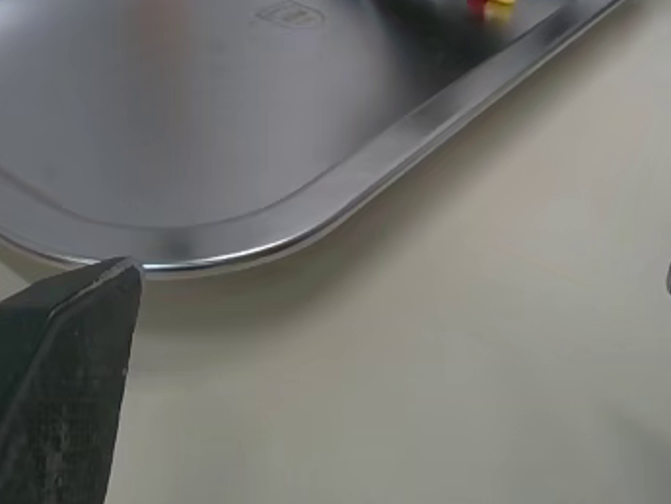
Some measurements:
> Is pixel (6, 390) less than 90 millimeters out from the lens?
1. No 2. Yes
2
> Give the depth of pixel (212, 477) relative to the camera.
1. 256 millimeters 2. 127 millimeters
2
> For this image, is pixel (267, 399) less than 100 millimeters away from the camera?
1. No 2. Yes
1
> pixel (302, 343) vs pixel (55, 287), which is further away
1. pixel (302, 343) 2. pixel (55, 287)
1
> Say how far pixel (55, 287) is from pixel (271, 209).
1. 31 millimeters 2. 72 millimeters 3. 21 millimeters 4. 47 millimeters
2
